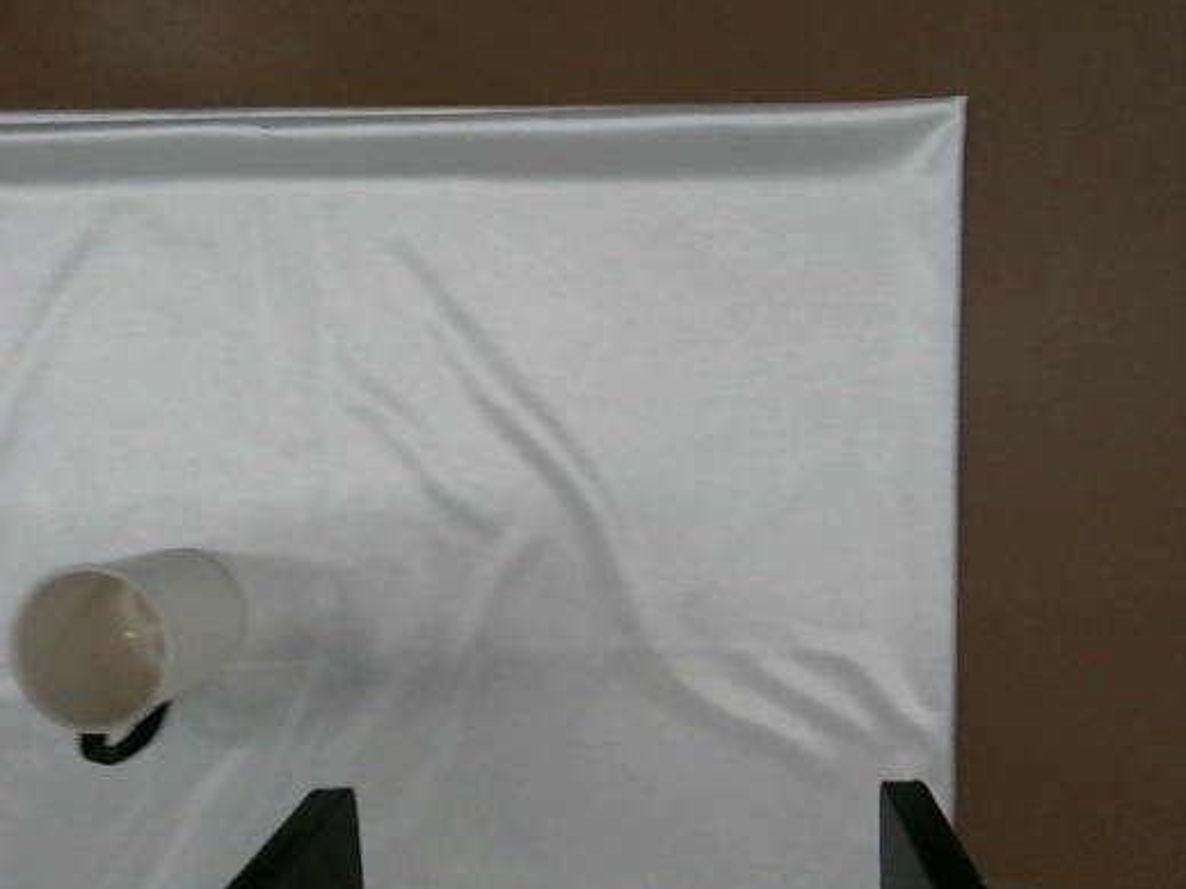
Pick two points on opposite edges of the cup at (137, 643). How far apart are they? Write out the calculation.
Real size ≈ 9.8 cm
Edge pixels: (65, 569), (183, 690)
Size in pixels = √((183 - 65)² + (690 - 569)²) = 169 px
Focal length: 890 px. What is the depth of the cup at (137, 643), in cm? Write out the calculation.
Depth = focal length · real size / size in pixels = 890 · 9.8 / 169 = 51.6 cm
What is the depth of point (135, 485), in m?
0.571
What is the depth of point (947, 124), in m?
0.522
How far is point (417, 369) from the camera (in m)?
0.555
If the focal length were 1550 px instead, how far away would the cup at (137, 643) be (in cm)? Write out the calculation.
Depth = focal length · real size / size in pixels = 1550 · 9.8 / 169 = 89.9 cm
